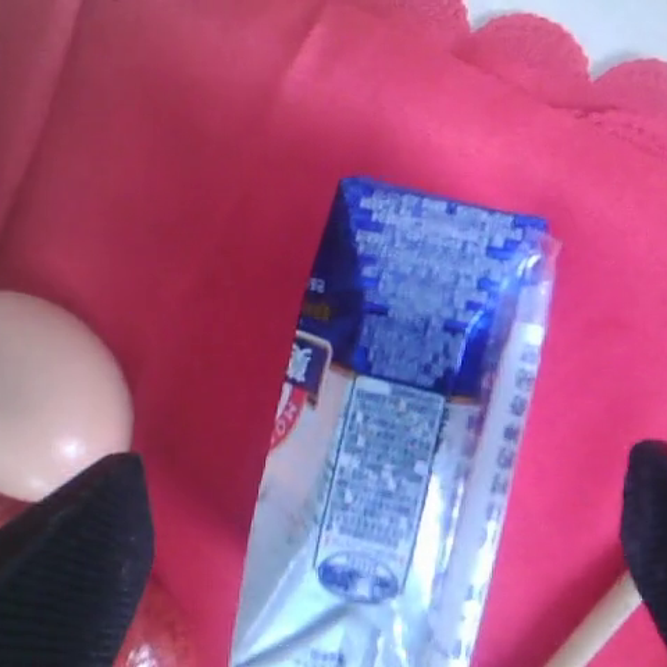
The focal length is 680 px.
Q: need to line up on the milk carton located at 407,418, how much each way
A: 0.5 cm right, then 0.7 cm up.
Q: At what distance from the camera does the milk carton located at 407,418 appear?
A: 13.2 cm.
